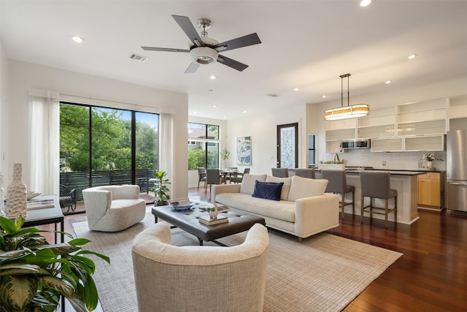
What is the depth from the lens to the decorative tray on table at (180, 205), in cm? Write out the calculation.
Edges: (170, 205), (194, 203)
Real size across the line of sight ~ 35.9 cm
Size in the image = sqrt((194 - 170)**2 + (205 - 203)**2) = 24 px
Focal length ~ 230 px
Depth = focal length * real size / size in the image = 230 * 35.9 / 24 = 344.0 cm
